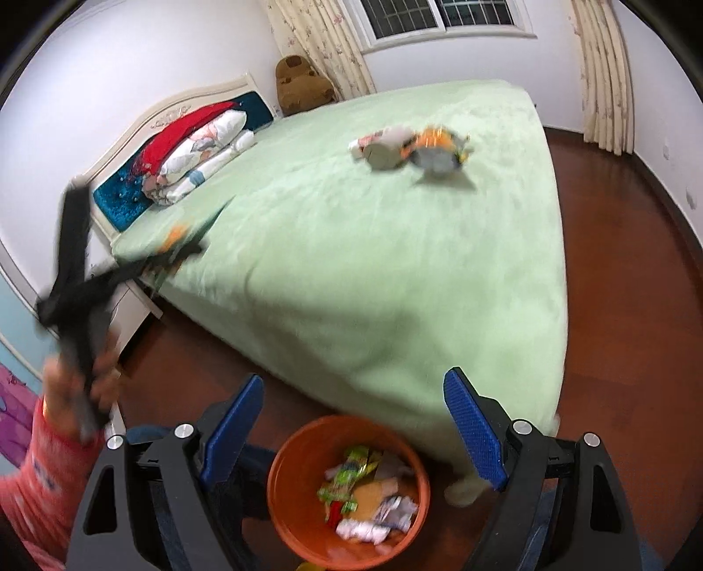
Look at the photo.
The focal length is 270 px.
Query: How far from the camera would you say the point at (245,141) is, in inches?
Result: about 50.8 in
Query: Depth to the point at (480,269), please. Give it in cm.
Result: about 20.0 cm
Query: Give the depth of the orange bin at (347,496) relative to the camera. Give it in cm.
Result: about 39.5 cm
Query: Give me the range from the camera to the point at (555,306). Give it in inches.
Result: about 6.5 in
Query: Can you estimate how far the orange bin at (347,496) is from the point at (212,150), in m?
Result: about 1.595 m
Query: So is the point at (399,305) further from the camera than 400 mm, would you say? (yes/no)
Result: no
